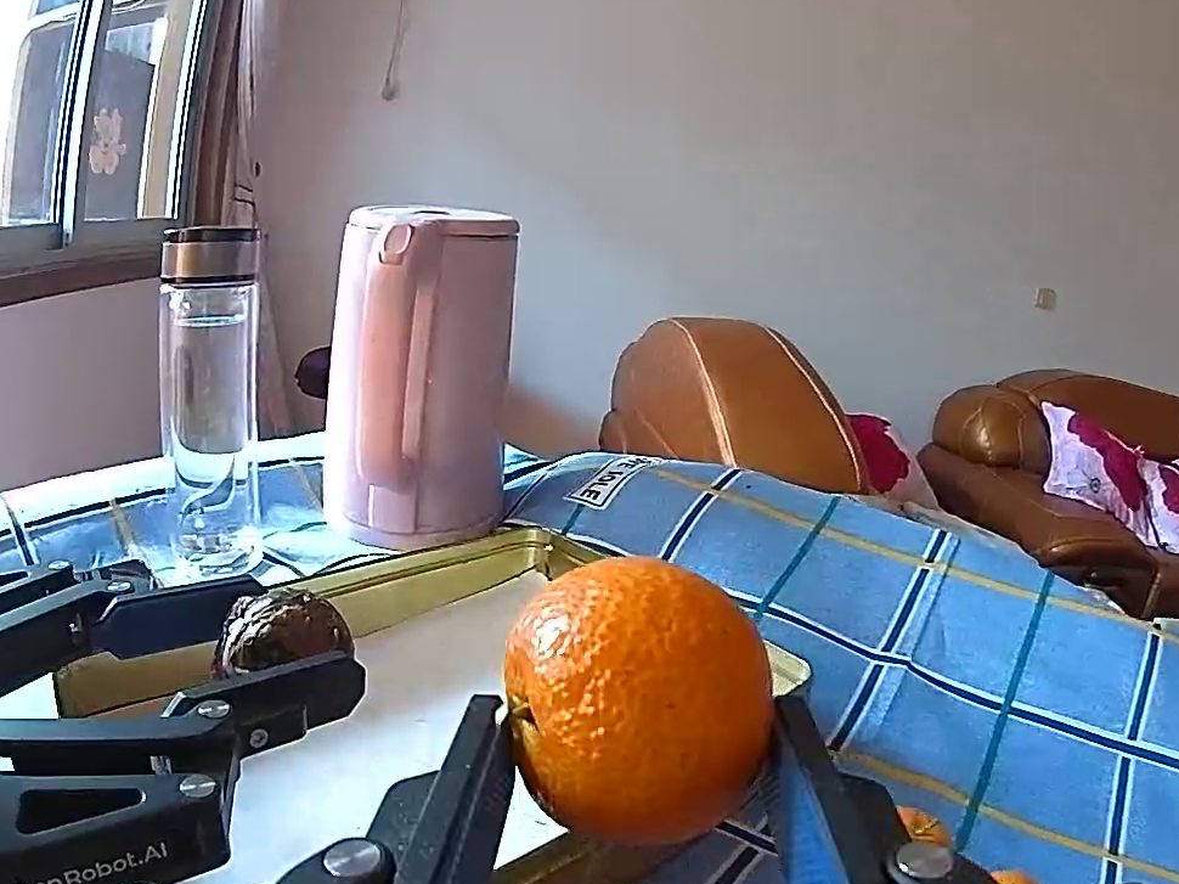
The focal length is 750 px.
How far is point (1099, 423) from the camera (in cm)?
237.2
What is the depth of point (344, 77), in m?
2.108
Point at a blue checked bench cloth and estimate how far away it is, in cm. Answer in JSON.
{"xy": [936, 648], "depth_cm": 39.8}
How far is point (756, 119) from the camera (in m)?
2.261
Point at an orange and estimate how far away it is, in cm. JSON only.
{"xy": [638, 675], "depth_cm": 10.0}
